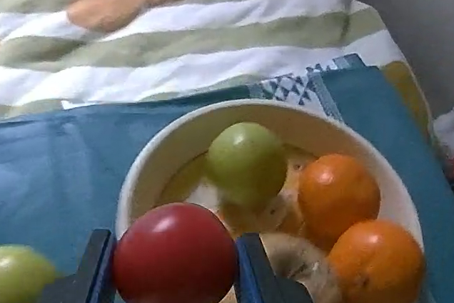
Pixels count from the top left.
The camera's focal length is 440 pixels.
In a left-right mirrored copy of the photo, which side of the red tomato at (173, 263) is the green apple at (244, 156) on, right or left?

left

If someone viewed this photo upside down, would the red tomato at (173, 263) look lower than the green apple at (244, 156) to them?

no

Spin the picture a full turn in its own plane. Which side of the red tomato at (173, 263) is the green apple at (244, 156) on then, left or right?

right

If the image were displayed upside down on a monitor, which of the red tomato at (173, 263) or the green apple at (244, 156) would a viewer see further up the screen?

the red tomato

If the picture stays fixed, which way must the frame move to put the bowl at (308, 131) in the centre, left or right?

right

